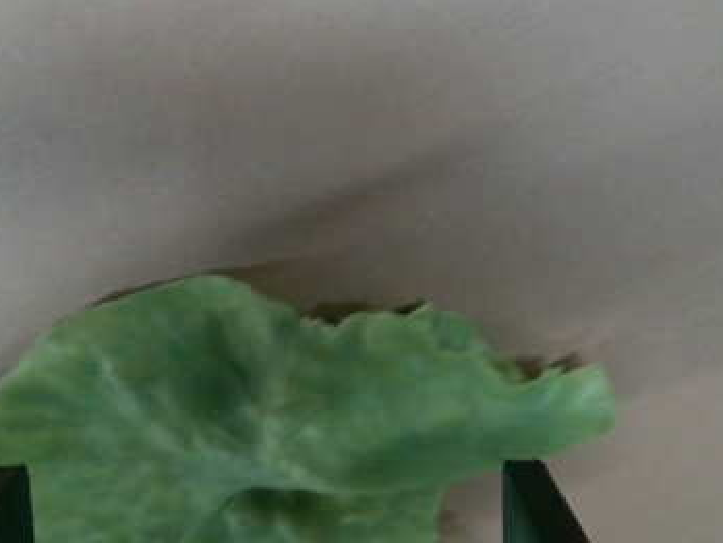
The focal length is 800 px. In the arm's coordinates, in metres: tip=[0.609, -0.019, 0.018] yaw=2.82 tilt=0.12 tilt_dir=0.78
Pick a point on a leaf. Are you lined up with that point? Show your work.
Leaf: pixel (255, 481)
Where the gripper would land: (276, 436)
Offset right in the image ≈ -0.006 m
Offset up in the image ≈ -0.016 m
Image right, in the arm's axes = (cos(yaw), sin(yaw)) = (cos(2.82), sin(2.82)) = (-0.949, 0.316)
Image up, in the arm's axes = (-sin(yaw), cos(yaw)) = (-0.316, -0.949)
Move = offset right × image right + offset up × image up = -0.006 × (-0.949, 0.316) + (-0.016) × (-0.316, -0.949) = (0.011, 0.013) m
Target = tip + move = (0.609, -0.019) + (0.011, 0.013) = (0.620, -0.006) m
Distance to move = √(0.011² + 0.013²) = 0.017 m
Lined up (within 0.02 m)? 0.017 < 0.02, so yes
